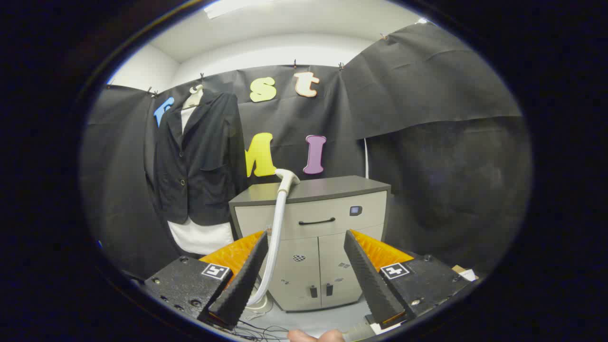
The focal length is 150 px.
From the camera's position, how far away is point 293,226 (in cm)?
43.8

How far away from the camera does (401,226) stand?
2.539 feet

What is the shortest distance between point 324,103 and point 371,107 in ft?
1.215

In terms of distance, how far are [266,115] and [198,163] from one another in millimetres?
659

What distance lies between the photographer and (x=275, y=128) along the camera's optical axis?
97.2 centimetres

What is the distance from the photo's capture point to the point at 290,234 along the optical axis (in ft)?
1.446

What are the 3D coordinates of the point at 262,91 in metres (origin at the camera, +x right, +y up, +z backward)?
(-0.333, 0.675, -0.927)

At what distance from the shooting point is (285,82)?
3.122ft

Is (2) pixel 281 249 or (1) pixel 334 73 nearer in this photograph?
(2) pixel 281 249

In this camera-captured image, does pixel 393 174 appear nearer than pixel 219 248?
No

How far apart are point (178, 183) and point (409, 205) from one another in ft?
3.710

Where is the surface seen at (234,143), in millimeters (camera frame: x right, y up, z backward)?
(-285, 132, -532)

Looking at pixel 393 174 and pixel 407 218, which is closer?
pixel 407 218

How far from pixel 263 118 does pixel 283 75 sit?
45.1 cm

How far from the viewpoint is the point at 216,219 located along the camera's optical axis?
45.7cm

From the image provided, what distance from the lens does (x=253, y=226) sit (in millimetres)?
421

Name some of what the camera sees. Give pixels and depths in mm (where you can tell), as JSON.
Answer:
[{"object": "steamer hose", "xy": [277, 223], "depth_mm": 354}, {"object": "grey cabinet", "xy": [327, 190]}, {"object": "white garment", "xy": [202, 236], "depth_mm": 423}, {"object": "dark jacket", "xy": [199, 156], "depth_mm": 456}, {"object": "small panel", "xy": [355, 210], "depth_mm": 453}]

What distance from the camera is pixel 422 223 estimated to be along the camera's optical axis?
62.3 centimetres
